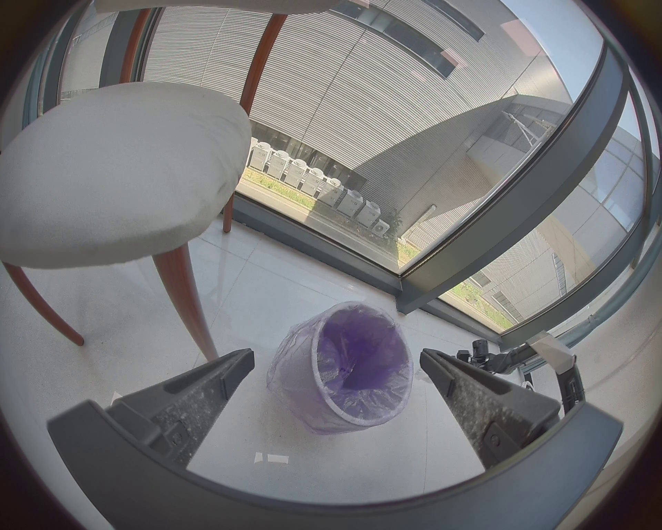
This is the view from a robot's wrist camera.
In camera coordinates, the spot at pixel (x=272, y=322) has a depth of 481 millimeters.
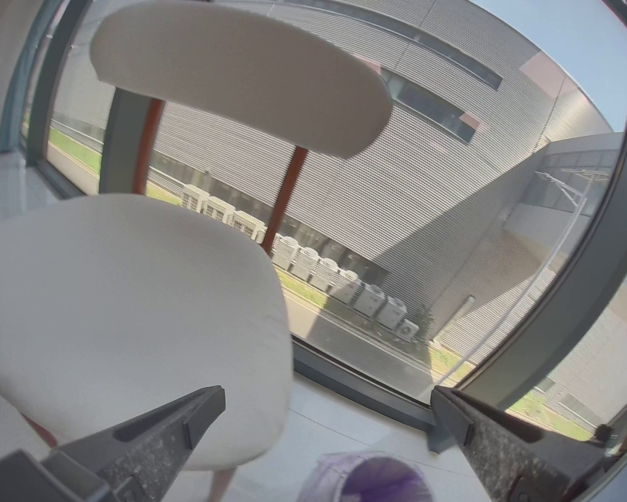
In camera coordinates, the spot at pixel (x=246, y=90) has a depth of 287 millimeters.
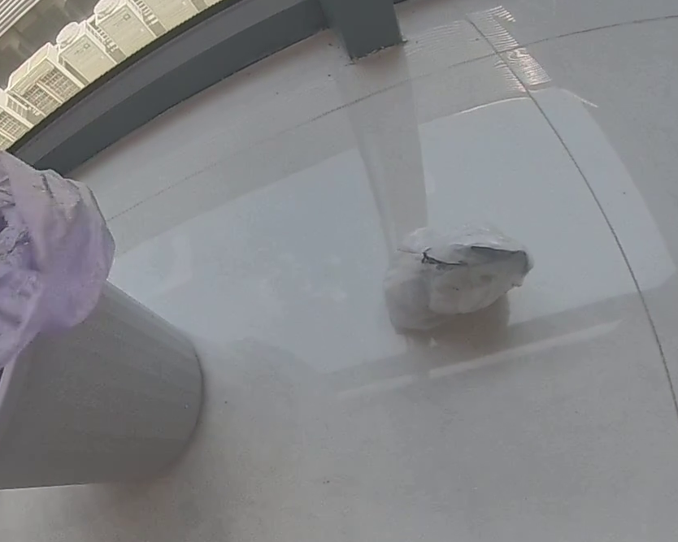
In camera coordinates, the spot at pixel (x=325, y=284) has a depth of 405 millimeters.
